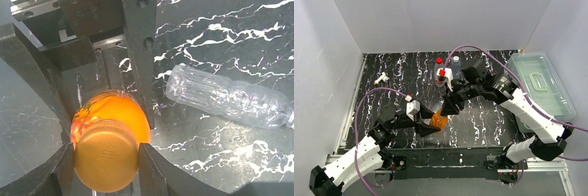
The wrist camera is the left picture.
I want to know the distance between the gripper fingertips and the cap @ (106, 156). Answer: The gap is 6 millimeters.
